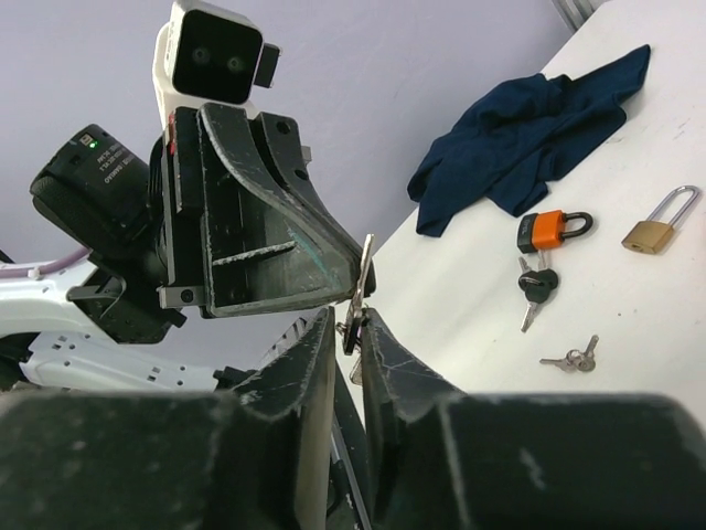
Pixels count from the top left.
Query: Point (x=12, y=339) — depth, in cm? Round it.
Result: approximately 43 centimeters
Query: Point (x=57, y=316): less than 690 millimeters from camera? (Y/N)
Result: Y
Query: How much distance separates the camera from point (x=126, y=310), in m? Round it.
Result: approximately 0.29 meters
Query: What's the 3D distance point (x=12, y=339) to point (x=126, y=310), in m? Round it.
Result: approximately 0.24 meters
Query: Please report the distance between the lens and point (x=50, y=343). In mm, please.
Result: approximately 440 millimeters
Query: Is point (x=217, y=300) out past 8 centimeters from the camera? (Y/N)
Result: Y
